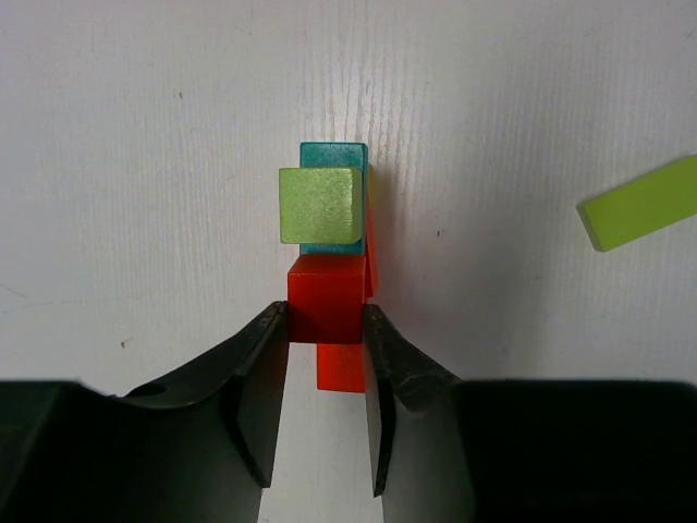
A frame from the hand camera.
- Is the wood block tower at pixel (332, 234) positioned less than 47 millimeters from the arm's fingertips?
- Yes
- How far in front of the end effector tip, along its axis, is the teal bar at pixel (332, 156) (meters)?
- Estimated 0.053 meters.
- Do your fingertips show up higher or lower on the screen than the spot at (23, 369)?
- In the image, the fingertips appear higher than the spot at (23, 369).
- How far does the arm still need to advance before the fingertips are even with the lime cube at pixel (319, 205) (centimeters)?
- The lime cube at pixel (319, 205): 2.3 centimeters.
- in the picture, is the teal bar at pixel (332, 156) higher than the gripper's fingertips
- Yes.
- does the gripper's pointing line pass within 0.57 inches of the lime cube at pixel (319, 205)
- No
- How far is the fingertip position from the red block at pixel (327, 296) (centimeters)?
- The gap is 0.9 centimeters.
